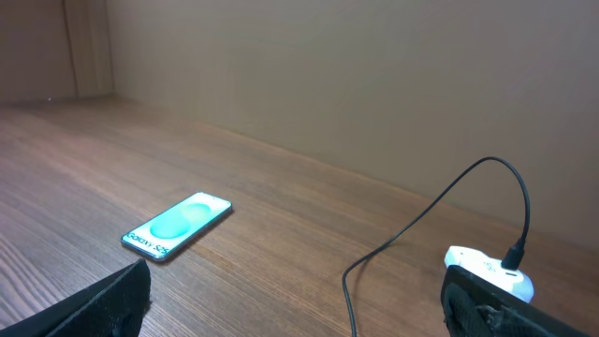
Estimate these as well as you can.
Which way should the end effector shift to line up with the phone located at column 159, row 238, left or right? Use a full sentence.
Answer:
To reach the phone located at column 159, row 238, the hand has to go left.
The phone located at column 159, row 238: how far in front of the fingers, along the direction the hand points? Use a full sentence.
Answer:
The approach-axis offset between the TCP and the phone located at column 159, row 238 is 0.226 metres.
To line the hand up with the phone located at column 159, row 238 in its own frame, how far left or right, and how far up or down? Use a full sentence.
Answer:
The in-plane displacement from the gripper axis to the phone located at column 159, row 238 amounts to 0.168 metres to the left and 0.160 metres down.
